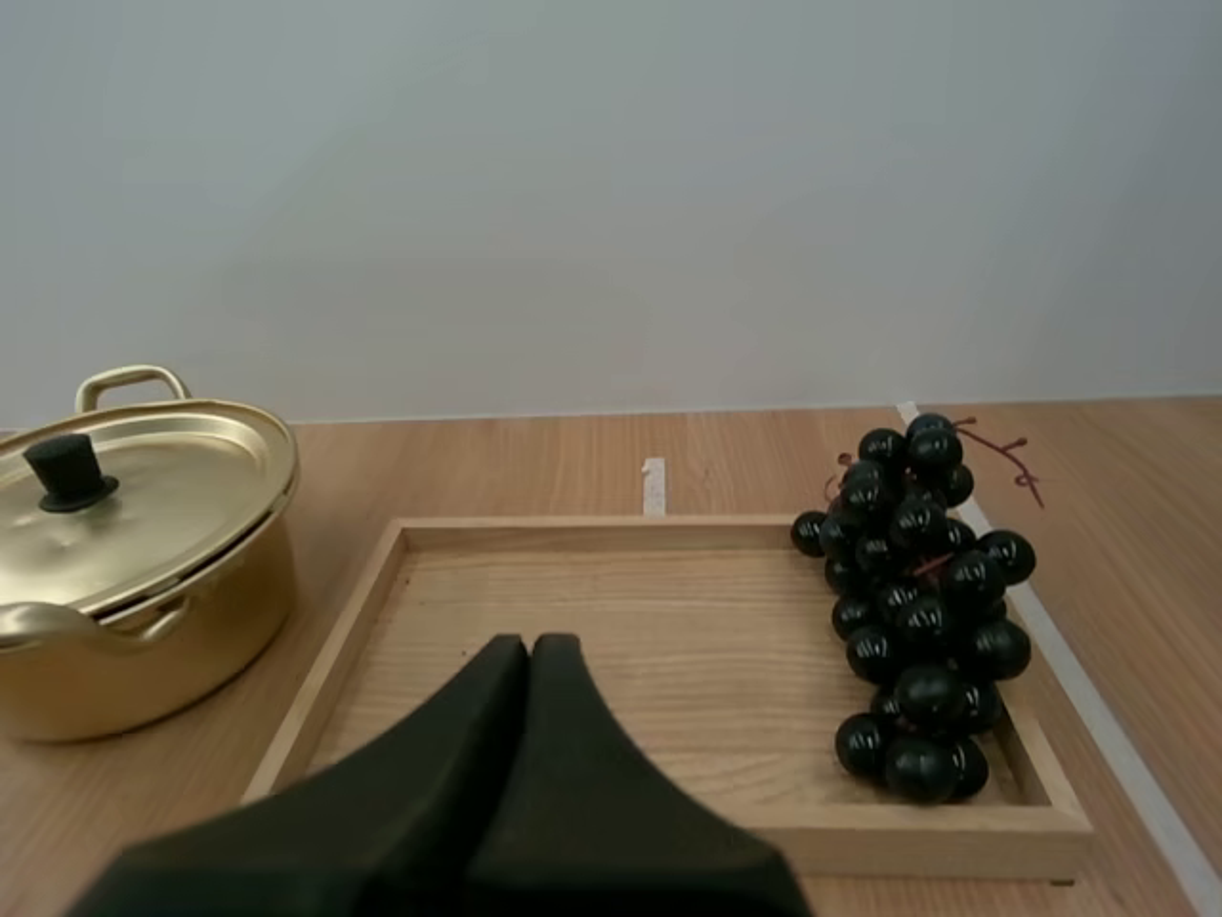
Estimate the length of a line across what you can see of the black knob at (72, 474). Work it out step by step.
Real span ~ 2.9 cm
Endpoints: (60, 437), (83, 507)
Apparent span = sqrt((83 - 60)**2 + (507 - 437)**2) = 74 px
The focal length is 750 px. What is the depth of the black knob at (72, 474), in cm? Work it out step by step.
Distance = focal length * real span / apparent span = 750 * 2.9 / 74 = 29.4 cm
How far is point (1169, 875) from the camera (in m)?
0.225
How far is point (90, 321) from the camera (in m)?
0.482
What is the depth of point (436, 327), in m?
0.473
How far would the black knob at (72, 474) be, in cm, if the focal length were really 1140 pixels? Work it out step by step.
Distance = focal length * real span / apparent span = 1140 * 2.9 / 74 = 44.7 cm
